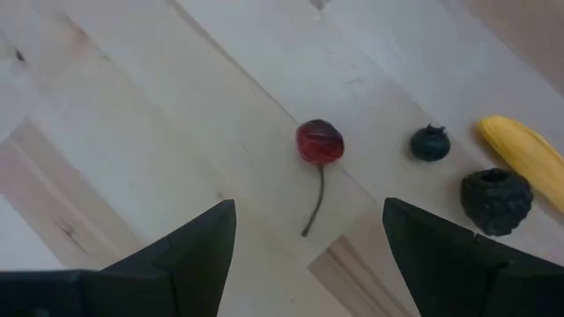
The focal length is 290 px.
what in-plane offset gets the end effector aligned with the larger dark blackberry in the wrist cam view
A. left by 0.069 meters, up by 0.004 meters B. right by 0.069 meters, up by 0.004 meters
=> B
What's the forward offset of the red cherry from the fingertips along the tool axis?
=> 0.010 meters
closer to the fingers: the small dark berry or the yellow banana
A. the small dark berry B. the yellow banana
=> A
Given the wrist camera frame, should the end effector be moved up or down to point directly at the red cherry?
A. down B. up
=> B
How far left or right of the fingertips is the red cherry?
=> right by 0.003 meters
